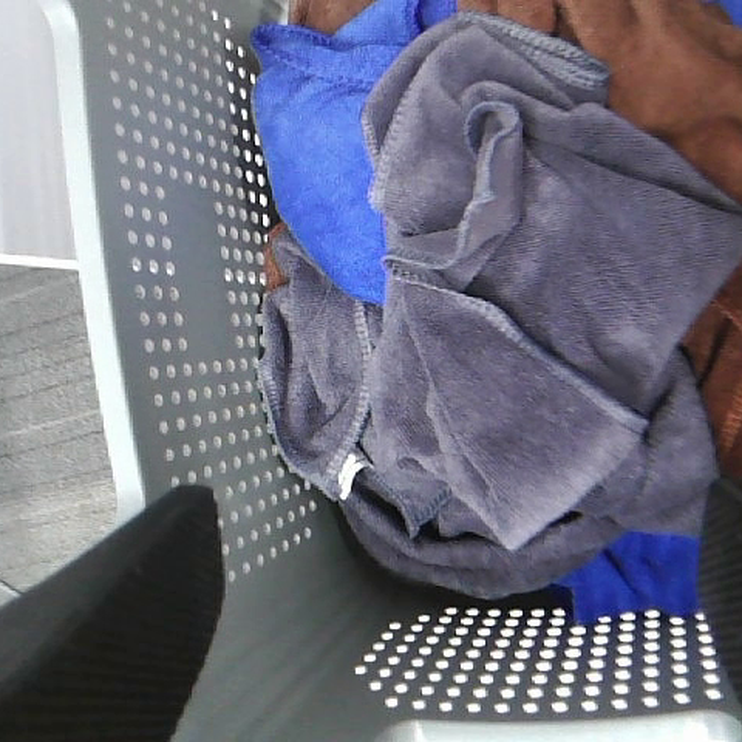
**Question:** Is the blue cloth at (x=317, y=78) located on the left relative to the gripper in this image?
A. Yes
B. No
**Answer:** A.

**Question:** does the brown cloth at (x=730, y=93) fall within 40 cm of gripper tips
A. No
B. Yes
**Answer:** B.

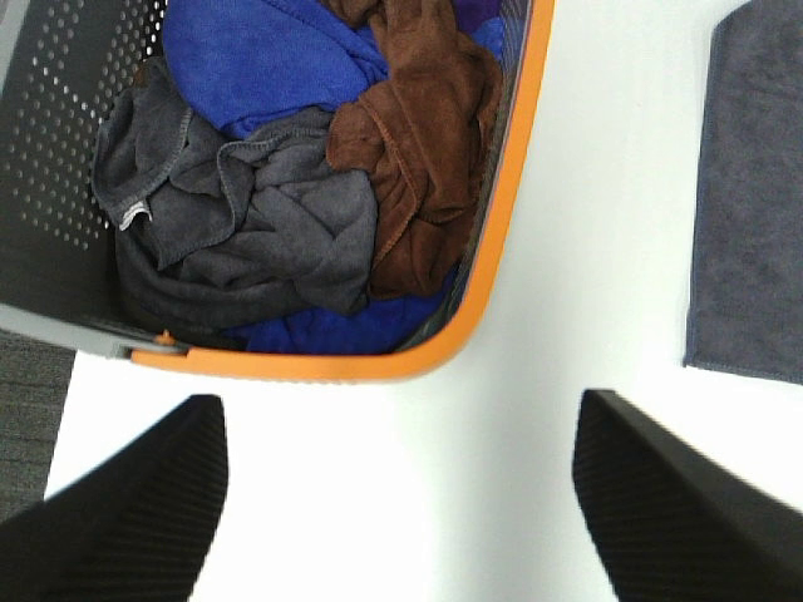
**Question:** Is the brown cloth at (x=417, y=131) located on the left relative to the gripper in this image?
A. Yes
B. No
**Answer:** B.

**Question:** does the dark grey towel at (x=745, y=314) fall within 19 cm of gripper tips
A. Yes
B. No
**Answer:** B.

